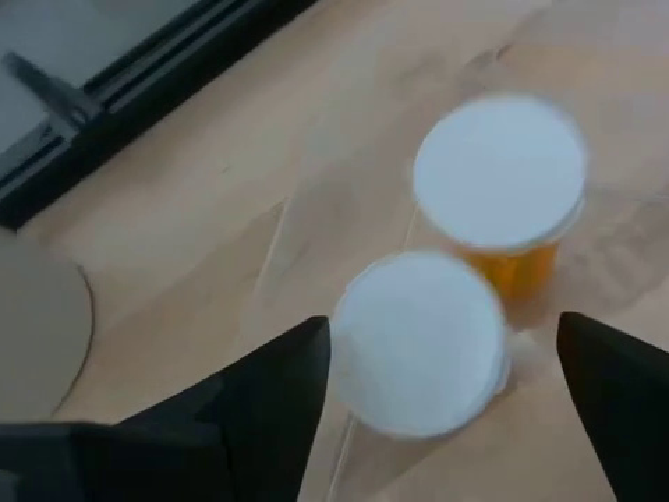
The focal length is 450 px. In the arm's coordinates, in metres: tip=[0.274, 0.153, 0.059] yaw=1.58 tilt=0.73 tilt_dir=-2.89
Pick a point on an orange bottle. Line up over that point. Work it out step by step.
Orange bottle: at (417, 342)
Going straight down, the gripper lands at: (441, 334)
Error right in the image ≈ -0.006 m
Error up in the image ≈ -0.002 m
Image right, in the arm's axes = (cos(yaw), sin(yaw)) = (cos(1.58), sin(1.58)) = (-0.009, 1.000)
Image up, in the arm's axes = (-sin(yaw), cos(yaw)) = (-1.000, -0.009)
Move = error right * image right + error up * image up = -0.006 * (-0.009, 1.000) + (-0.002) * (-1.000, -0.009) = (0.002, -0.006) m
Goal = tip + move = (0.274, 0.153) + (0.002, -0.006) = (0.276, 0.147) m
Distance to move = sqrt(0.002^2 + (-0.006)^2) = 0.006 m
Lined up already (within 0.02 m)? 0.006 < 0.02, so yes
